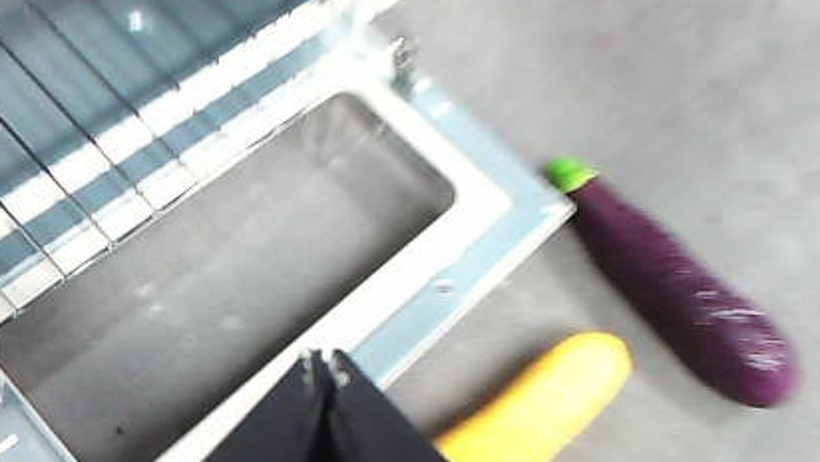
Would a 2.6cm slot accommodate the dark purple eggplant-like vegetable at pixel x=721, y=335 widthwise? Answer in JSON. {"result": false}
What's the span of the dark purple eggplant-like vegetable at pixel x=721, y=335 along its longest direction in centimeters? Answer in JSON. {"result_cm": 16.5}
